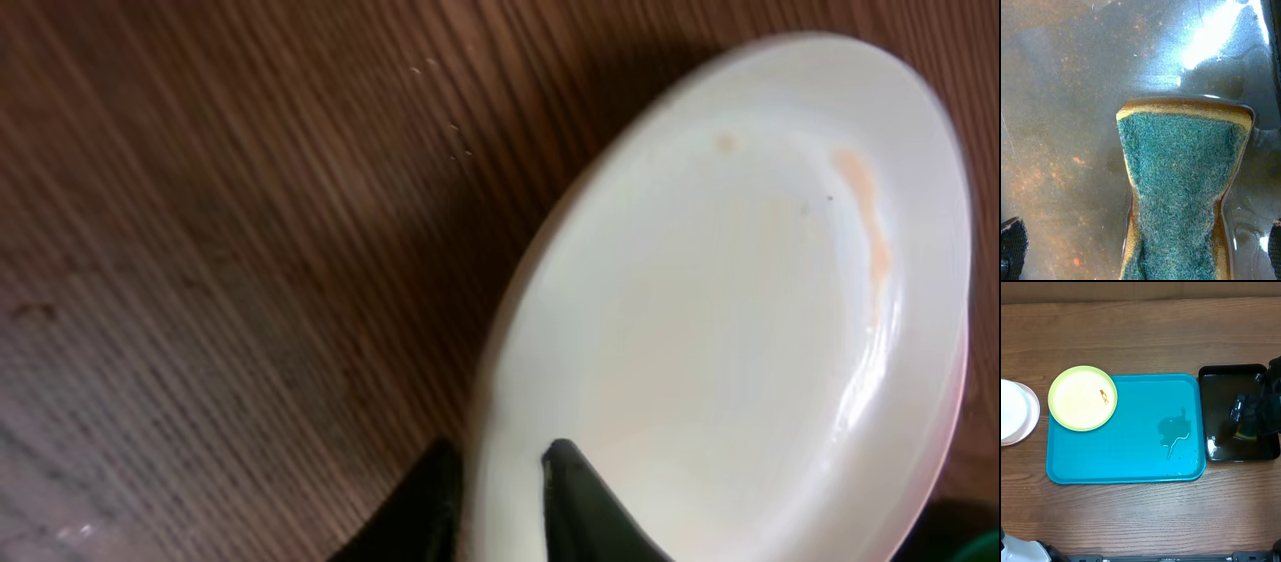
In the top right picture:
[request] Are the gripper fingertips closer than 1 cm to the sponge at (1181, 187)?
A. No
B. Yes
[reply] A
